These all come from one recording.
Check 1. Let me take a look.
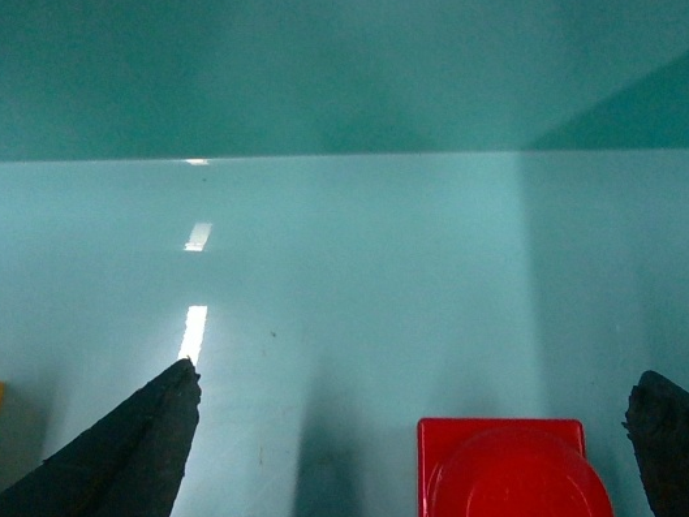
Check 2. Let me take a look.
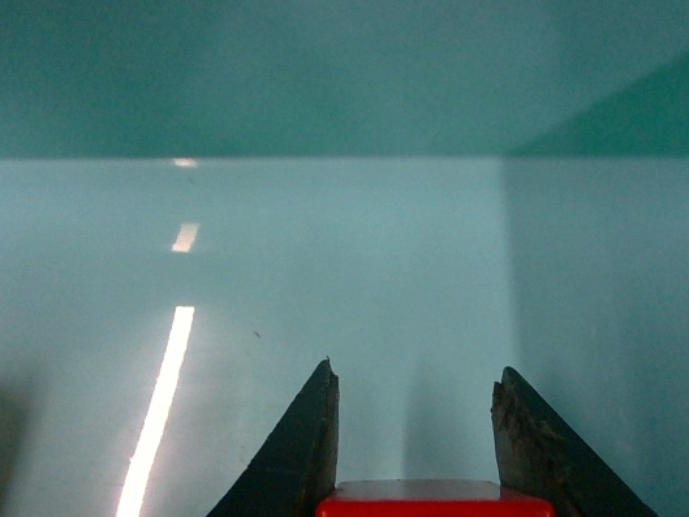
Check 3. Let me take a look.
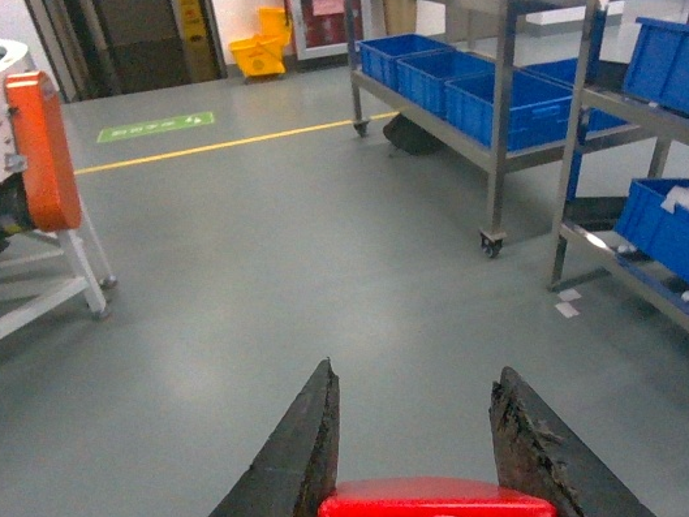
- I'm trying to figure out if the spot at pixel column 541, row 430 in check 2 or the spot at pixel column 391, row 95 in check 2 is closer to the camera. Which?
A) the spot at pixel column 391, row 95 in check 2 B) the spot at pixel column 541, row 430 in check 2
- B
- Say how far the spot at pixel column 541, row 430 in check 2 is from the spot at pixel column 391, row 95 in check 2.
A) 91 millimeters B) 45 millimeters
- A
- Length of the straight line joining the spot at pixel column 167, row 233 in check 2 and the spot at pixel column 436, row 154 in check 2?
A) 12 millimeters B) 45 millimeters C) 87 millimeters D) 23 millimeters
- C
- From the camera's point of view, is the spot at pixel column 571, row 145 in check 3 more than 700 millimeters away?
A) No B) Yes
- B
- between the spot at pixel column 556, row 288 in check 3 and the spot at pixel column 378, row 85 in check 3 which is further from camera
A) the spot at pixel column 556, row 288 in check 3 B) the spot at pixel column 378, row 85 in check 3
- B
